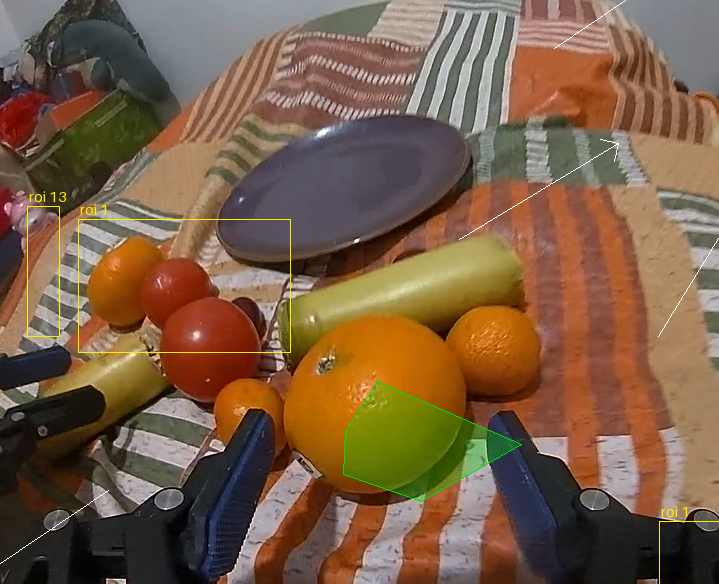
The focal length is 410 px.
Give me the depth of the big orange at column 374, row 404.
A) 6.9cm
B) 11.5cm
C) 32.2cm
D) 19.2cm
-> B) 11.5cm
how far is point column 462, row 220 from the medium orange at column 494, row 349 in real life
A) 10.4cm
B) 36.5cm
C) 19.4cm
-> A) 10.4cm
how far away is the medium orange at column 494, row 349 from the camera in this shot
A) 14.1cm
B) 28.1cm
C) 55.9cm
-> A) 14.1cm
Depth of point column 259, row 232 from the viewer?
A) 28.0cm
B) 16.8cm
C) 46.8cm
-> A) 28.0cm
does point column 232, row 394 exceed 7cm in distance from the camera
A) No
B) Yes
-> B) Yes
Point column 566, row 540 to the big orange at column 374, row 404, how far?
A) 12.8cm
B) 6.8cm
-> B) 6.8cm
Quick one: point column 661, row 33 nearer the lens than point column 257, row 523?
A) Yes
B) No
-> B) No
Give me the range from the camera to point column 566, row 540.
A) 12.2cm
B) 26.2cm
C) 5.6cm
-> C) 5.6cm
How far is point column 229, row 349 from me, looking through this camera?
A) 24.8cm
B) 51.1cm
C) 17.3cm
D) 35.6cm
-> C) 17.3cm
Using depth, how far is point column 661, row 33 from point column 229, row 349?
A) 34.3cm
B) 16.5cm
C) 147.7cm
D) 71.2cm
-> C) 147.7cm
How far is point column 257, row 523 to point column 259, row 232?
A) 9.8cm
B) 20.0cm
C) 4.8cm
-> B) 20.0cm
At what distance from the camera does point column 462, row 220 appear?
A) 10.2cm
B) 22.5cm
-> B) 22.5cm
